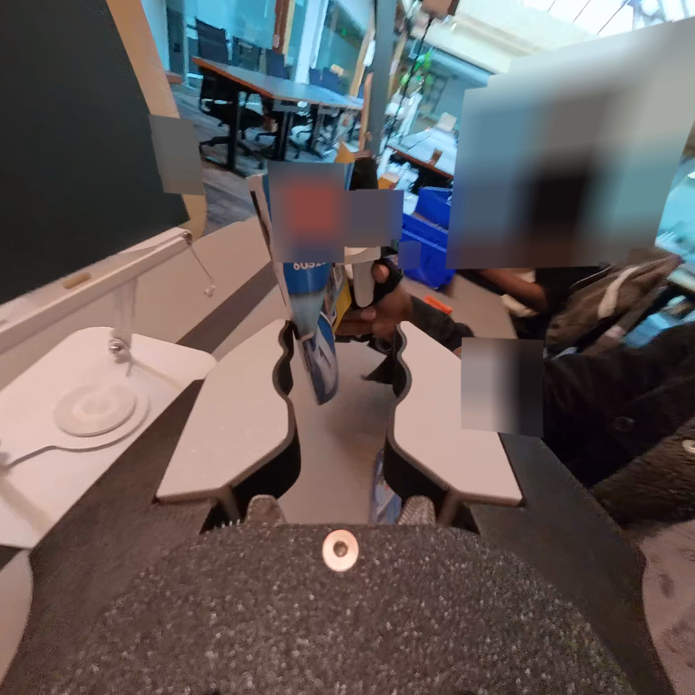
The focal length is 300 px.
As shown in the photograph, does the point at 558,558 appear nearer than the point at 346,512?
Yes

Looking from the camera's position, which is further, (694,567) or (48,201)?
(694,567)

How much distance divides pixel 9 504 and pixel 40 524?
0.030 m

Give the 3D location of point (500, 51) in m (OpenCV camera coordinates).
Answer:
(2.197, -4.256, 4.274)

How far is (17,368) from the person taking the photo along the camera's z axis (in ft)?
0.998

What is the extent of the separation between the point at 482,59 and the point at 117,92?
6187 millimetres

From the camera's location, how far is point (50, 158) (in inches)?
6.93

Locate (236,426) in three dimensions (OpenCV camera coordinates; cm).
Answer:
(-2.8, 2.0, 7.5)

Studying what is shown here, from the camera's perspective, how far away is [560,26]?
13.132ft

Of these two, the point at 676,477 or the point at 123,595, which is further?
the point at 676,477

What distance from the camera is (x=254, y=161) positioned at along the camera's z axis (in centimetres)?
342.6

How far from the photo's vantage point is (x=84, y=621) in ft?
0.144

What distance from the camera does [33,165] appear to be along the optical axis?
16.8cm

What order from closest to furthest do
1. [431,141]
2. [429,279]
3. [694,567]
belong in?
[694,567], [429,279], [431,141]

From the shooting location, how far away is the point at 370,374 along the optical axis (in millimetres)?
448

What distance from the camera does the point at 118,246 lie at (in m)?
0.219

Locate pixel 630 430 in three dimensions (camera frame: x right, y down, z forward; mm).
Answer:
(333, 98, 352)

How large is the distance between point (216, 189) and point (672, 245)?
595.2 cm

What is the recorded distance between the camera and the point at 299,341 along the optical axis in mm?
132

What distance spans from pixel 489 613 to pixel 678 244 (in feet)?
20.942

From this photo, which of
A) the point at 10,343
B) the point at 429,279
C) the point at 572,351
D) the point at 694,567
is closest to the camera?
the point at 10,343

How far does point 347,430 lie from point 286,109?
3484 millimetres

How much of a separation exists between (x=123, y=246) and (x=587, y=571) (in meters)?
0.295
